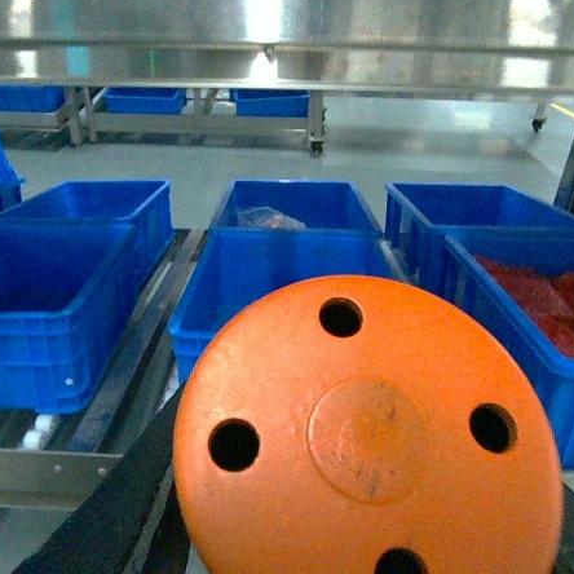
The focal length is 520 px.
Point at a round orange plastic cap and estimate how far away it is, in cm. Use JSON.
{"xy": [361, 432], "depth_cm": 6.4}
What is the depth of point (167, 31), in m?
0.371
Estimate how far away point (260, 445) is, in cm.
6.5
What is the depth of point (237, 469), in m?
0.066
